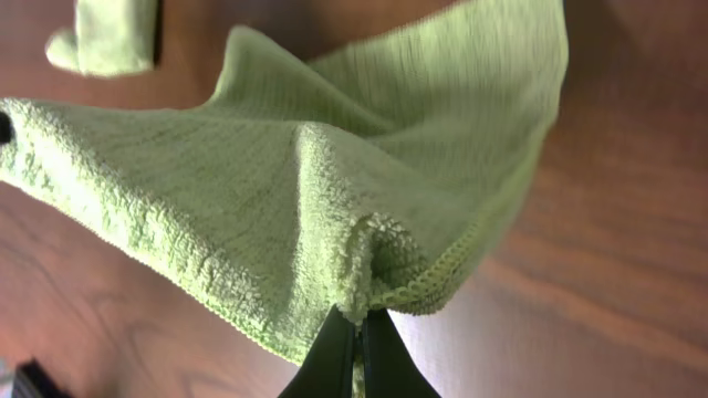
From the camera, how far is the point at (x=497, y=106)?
Looks like 23.3 centimetres.
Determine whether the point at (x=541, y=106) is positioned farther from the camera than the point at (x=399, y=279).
Yes.
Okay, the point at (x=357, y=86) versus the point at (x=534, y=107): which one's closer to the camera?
The point at (x=534, y=107), I think.
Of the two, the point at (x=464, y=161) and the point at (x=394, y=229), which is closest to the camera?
Looks like the point at (x=394, y=229).
